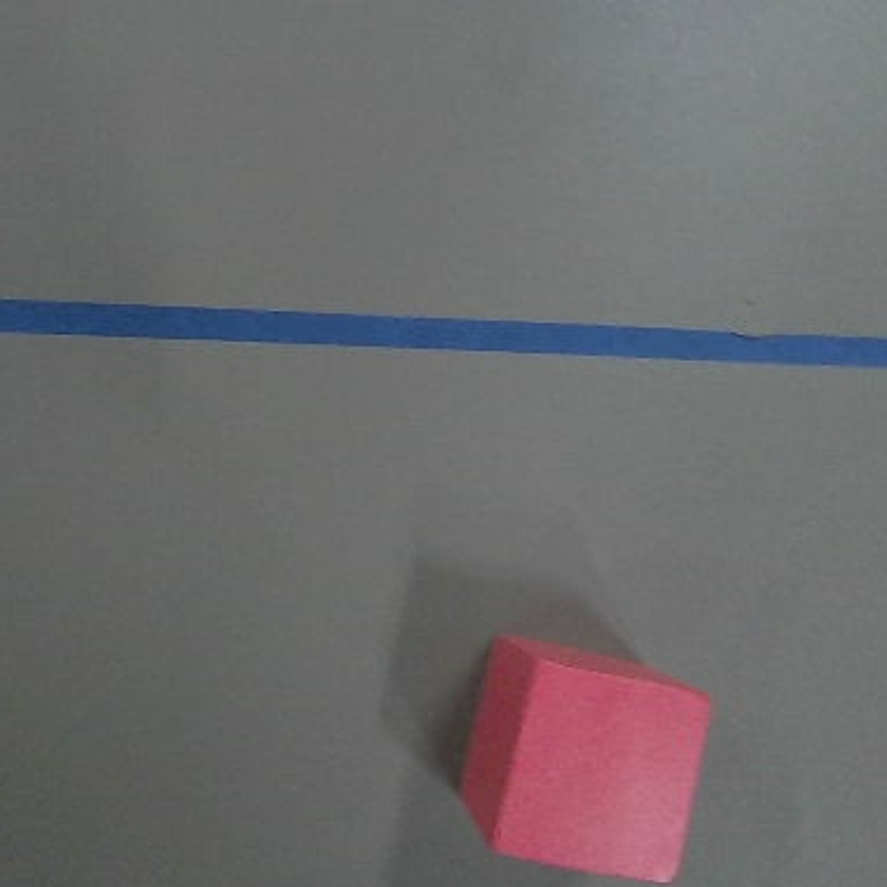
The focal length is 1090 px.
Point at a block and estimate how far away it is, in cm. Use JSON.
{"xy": [583, 752], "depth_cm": 29.3}
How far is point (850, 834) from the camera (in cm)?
34.2
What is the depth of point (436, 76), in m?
0.35
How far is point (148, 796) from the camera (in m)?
0.32
